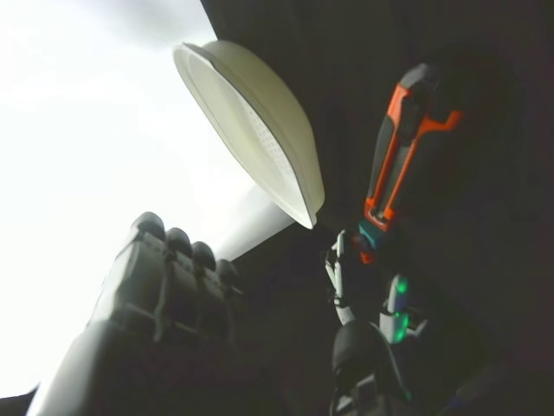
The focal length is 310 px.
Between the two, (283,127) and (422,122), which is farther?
(283,127)

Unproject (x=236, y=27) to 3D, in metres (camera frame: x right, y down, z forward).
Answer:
(-0.039, -0.172, 0.240)

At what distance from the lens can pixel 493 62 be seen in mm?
109

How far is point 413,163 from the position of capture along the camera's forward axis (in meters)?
0.149

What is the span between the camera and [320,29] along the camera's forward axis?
171 mm

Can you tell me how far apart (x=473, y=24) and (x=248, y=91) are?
14.7 centimetres

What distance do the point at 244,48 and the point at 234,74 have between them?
4.8 centimetres

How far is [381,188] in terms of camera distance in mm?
189

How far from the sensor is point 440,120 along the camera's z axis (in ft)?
0.395

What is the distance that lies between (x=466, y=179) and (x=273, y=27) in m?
0.164

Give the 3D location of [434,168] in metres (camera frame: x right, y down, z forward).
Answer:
(0.077, -0.034, 0.152)

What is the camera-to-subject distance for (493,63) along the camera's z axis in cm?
10.9

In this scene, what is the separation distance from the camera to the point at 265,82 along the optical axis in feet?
0.758

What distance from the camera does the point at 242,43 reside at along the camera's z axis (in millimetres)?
250

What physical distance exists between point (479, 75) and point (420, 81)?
0.078 ft

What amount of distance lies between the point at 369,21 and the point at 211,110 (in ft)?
0.866

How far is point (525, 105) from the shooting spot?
11.1 cm

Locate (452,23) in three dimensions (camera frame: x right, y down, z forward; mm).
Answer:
(64, -81, 110)

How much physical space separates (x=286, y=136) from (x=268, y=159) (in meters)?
0.233
